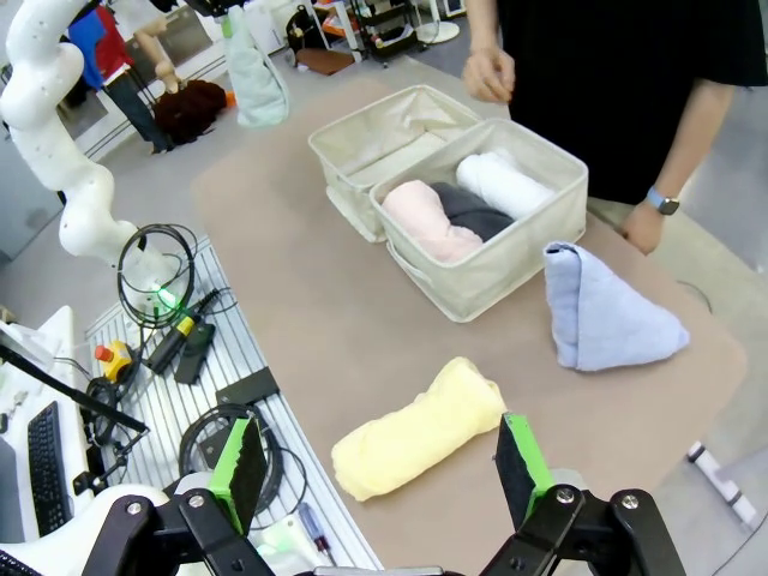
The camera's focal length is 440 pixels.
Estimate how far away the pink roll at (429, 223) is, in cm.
69.1
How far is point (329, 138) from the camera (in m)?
0.812
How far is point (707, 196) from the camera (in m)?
1.678
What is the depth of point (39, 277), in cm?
286.9
